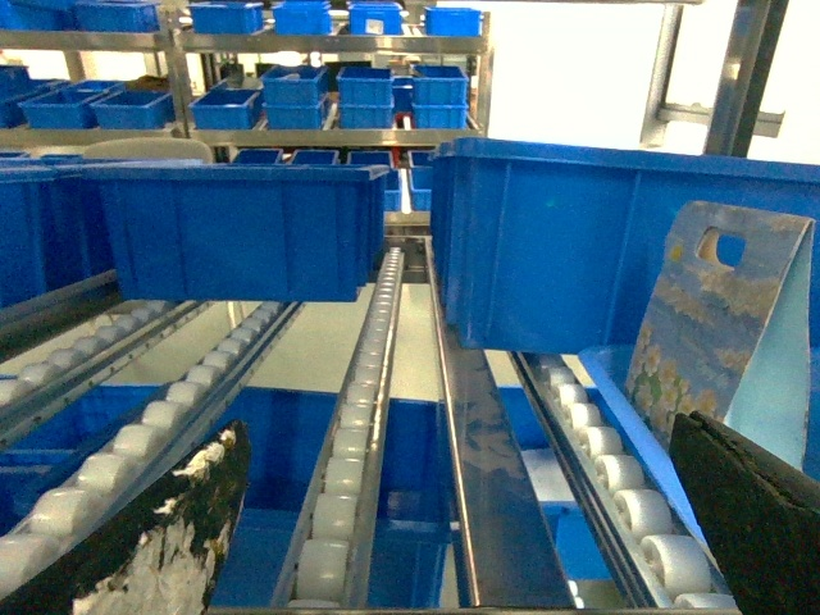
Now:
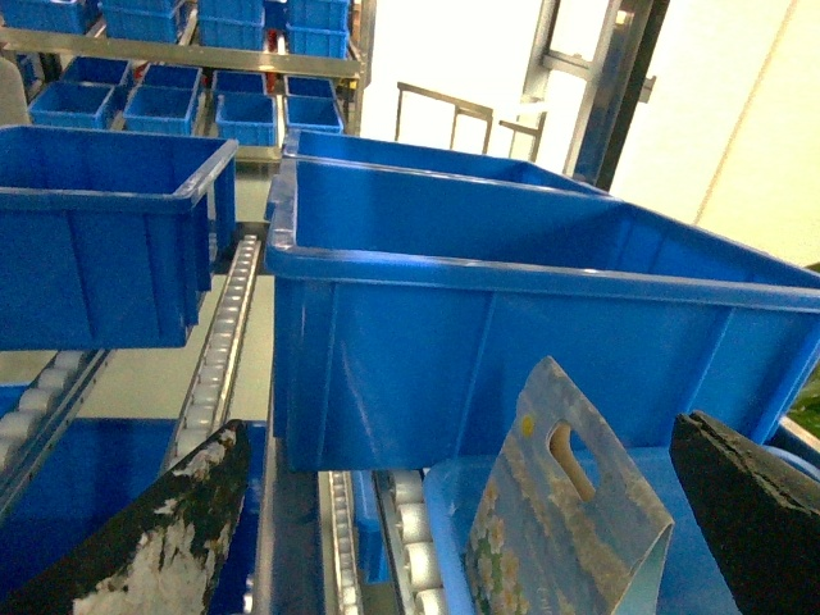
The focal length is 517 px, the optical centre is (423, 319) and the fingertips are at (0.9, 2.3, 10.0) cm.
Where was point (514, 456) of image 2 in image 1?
[665, 288]
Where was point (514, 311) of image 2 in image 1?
[655, 193]
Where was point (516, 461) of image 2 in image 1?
[668, 291]
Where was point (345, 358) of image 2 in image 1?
[512, 236]
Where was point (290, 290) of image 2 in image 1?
[471, 170]
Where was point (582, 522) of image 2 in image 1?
[733, 282]
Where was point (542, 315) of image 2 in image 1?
[681, 198]
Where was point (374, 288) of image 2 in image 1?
[537, 167]
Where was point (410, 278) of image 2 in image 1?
[567, 157]
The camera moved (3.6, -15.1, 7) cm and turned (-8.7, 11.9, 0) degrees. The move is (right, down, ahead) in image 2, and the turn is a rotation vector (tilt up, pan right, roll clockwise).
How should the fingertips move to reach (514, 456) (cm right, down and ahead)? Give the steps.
In image 1: (665, 288)
Lens distortion: small
Corrected for the turn = (665, 288) rotated by (8.7, -11.9, 0) degrees = (547, 213)
Parallax in y = 213 - 456 = -243 px
Pixels from centre = 213 - 319 = -106 px
Depth = (focal length × move down - pixels from centre × move ahead) / parallax = (517 × (-15.1) - (-106) × 7) / (-243) = (-7806.7 - (-742)) / (-243) = -7064.7 / (-243) = 29.1 cm
Right of the camera = (x - centre x) × depth / focal length = (514 - 423) × 29.1 / 517 = 5.1 cm
Down from the camera = (y - centre y) × depth / focal length = (456 - 319) × 29.1 / 517 = 7.7 cm
From the fingertips = (right, down, depth) - fingertips = (5.1, 7.7, 29.1) - (0.9, 2.3, 10.0) = (4.2, 5.4, 19.1) cm
Between the fingers? no
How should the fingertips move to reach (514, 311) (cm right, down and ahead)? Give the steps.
In image 1: (655, 193)
Lens distortion: small
Corrected for the turn = (655, 193) rotated by (8.7, -11.9, 0) degrees = (543, 118)
Parallax in y = 118 - 311 = -193 px
Pixels from centre = 118 - 319 = -201 px
Depth = (focal length × move down - pixels from centre × move ahead) / parallax = (517 × (-15.1) - (-201) × 7) / (-193) = (-7806.7 - (-1407)) / (-193) = -6399.7 / (-193) = 33.2 cm
Right of the camera = (x - centre x) × depth / focal length = (514 - 423) × 33.2 / 517 = 5.8 cm
Down from the camera = (y - centre y) × depth / focal length = (311 - 319) × 33.2 / 517 = -0.5 cm
From the fingertips = (right, down, depth) - fingertips = (5.8, -0.5, 33.2) - (0.9, 2.3, 10.0) = (4.9, -2.8, 23.2) cm
Between the fingers? no
